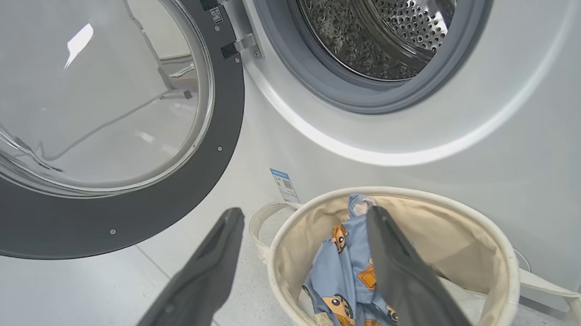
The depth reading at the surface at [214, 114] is 0.522m.
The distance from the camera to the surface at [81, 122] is 0.394m.
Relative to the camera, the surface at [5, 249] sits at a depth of 0.369m.
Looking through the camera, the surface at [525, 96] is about 0.284m away.
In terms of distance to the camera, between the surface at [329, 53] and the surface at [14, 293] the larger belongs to the surface at [14, 293].
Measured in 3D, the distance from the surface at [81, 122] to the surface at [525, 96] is 0.505m.
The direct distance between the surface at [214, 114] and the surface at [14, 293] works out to 0.987m.
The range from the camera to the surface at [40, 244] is 0.396m.
